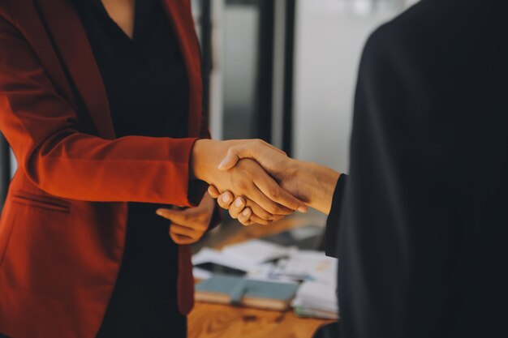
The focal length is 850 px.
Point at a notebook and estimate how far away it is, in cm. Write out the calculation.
Pixel: (246, 292)
Opposite edges: (195, 288), (294, 296)
Size in the image = sqrt((294 - 195)**2 + (296 - 288)**2) = 99 px
Real size ~ 19.0 cm
Depth = focal length * real size / size in the image = 850 * 19.0 / 99 = 163.1 cm
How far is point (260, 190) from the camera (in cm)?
129.2
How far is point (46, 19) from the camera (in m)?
1.151
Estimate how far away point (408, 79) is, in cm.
82.2
